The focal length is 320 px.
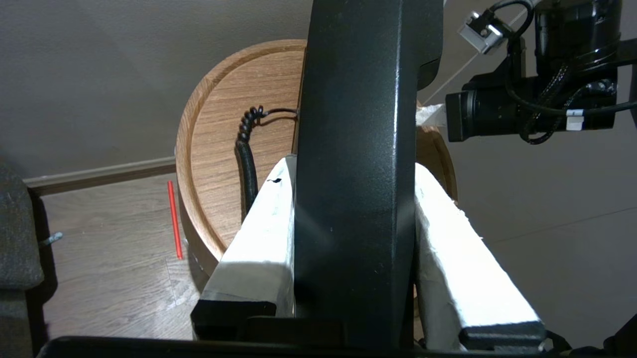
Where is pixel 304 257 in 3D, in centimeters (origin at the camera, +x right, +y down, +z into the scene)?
(-0.4, 2.1, 9.2)

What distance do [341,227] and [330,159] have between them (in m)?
0.02

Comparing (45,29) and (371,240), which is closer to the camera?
(371,240)

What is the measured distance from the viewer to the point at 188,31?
537 mm

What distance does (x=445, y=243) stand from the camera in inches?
3.14

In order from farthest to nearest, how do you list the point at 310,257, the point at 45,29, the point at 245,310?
the point at 45,29, the point at 310,257, the point at 245,310

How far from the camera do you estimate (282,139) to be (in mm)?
442

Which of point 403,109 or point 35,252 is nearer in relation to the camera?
point 403,109

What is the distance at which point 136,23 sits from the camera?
1.606 ft

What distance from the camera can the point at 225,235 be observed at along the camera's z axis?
1.222 ft

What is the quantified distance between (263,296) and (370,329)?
3.1 centimetres

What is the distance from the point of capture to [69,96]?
581 mm

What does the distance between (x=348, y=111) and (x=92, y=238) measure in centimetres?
100.9

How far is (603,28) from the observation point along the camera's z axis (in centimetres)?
26.0

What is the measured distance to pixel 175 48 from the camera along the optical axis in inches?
22.18

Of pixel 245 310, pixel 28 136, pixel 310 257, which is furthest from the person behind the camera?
pixel 28 136

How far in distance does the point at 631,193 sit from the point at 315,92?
0.88m

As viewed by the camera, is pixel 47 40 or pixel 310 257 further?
pixel 47 40

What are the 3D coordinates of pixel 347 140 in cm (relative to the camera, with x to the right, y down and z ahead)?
(0.8, -1.3, 9.3)

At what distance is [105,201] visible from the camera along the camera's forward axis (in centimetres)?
92.7

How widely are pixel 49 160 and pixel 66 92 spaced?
0.872 ft

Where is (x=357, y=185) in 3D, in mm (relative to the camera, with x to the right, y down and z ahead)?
(11, 0, 89)

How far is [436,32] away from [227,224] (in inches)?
12.51
